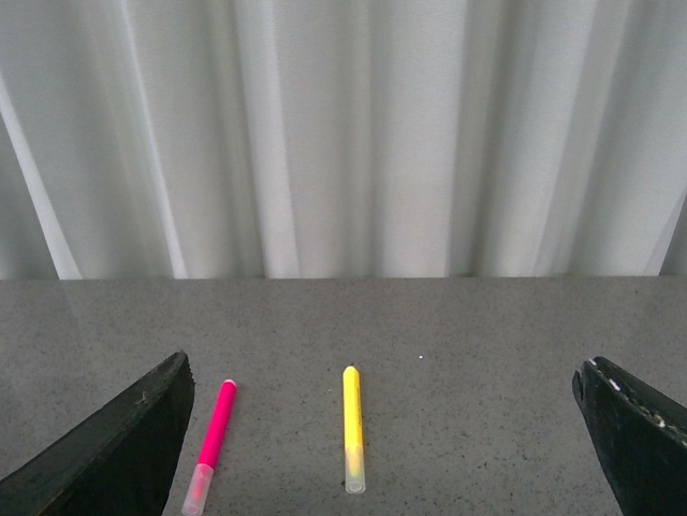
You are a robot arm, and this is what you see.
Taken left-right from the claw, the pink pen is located 12.4 cm left.
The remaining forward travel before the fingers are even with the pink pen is 14.4 cm.
